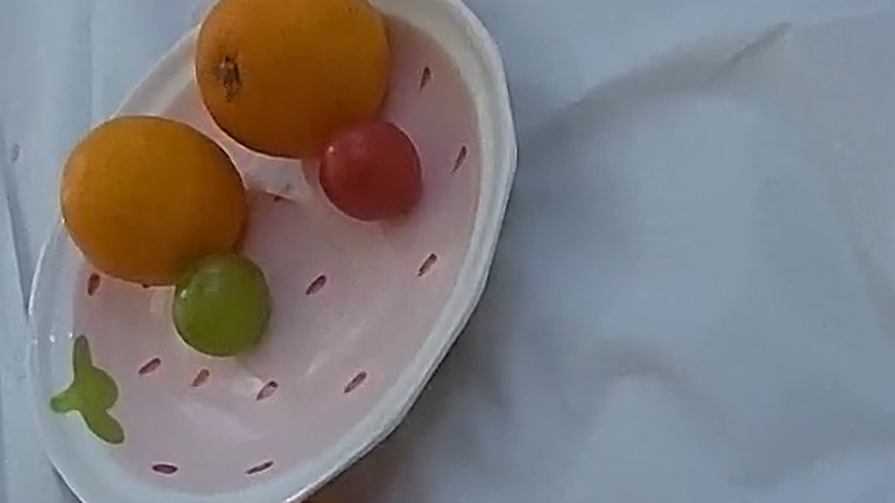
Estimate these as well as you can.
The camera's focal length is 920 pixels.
[request] Is the red fruit near (x=368, y=164) slimmer than 6 cm?
a. No
b. Yes
[reply] b. Yes
[request] To get to the green fruit near (x=218, y=299), must the red fruit near (x=368, y=164) move right or left in the picture?
a. left
b. right
[reply] a. left
[request] For the green fruit near (x=218, y=299) to reach the red fruit near (x=368, y=164), which vertical direction in the image does it need to move?
a. up
b. down
[reply] a. up
